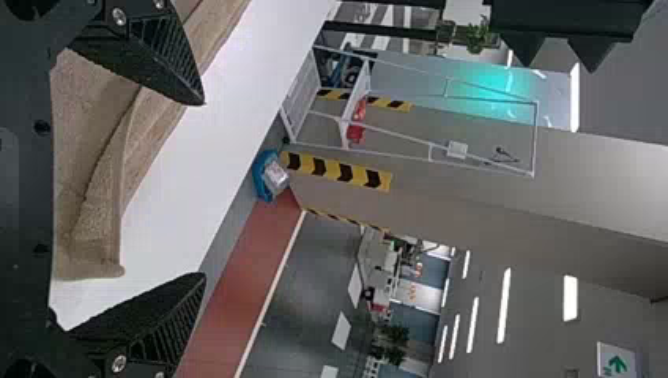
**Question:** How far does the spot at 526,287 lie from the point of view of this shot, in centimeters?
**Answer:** Close to 495.2cm.

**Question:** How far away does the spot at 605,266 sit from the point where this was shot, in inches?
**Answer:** It's roughly 86.8in from the lens.

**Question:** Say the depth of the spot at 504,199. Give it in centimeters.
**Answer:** Estimated at 201.8cm.

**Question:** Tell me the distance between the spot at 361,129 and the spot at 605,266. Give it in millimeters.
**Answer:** I'd say 1823mm.

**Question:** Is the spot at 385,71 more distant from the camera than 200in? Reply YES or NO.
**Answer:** NO

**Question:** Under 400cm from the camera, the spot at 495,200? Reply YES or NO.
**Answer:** YES

